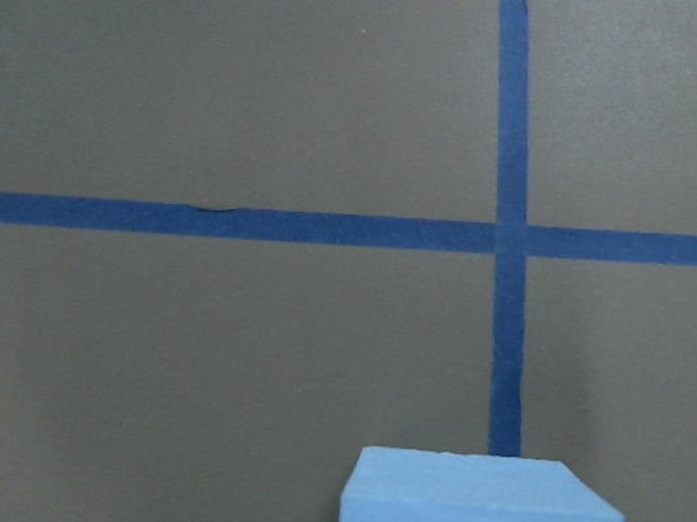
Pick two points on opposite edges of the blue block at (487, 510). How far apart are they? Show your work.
True size ~ 5.7 cm
Edges: (341, 510), (613, 510)
Size in pixels = 613 - 341 = 272 px
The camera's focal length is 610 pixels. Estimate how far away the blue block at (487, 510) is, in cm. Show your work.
Depth = focal length * true size / size in pixels = 610 * 5.7 / 272 = 12.8 cm
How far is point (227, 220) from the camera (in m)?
0.193
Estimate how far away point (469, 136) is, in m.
0.199
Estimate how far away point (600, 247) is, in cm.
19.5
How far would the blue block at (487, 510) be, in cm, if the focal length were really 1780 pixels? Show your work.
Depth = focal length * true size / size in pixels = 1780 * 5.7 / 272 = 37.3 cm
